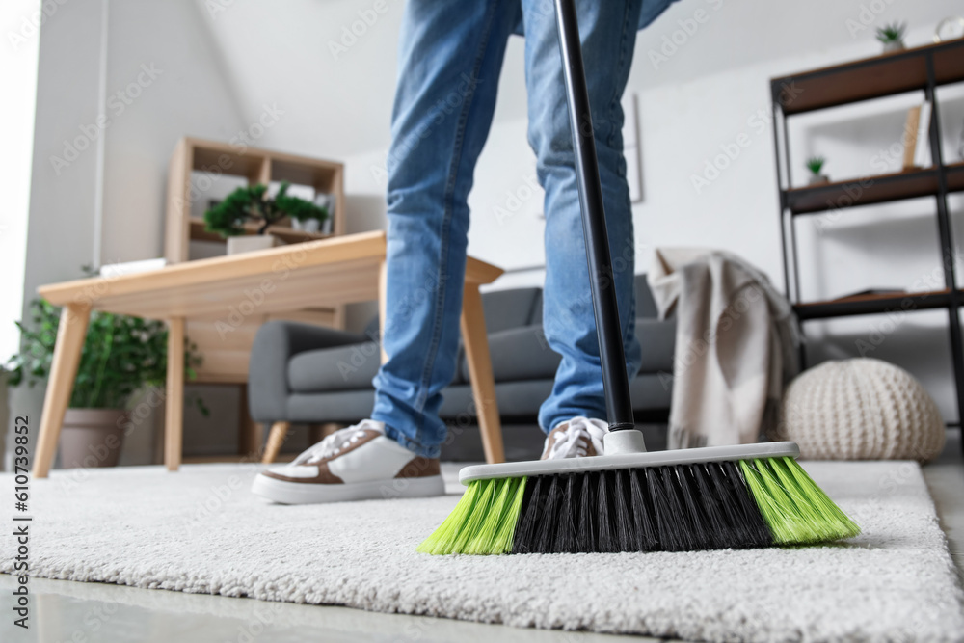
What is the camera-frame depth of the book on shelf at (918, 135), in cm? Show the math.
Edges: (917, 105), (915, 167)
Physical span across the view ≈ 19.7 cm
Apparent span = √((917 − 915)² + (167 − 105)²) = 62 px
Focal length ≈ 710 px
Depth = focal length × physical span ÷ apparent span = 710 × 19.7 ÷ 62 = 225.6 cm
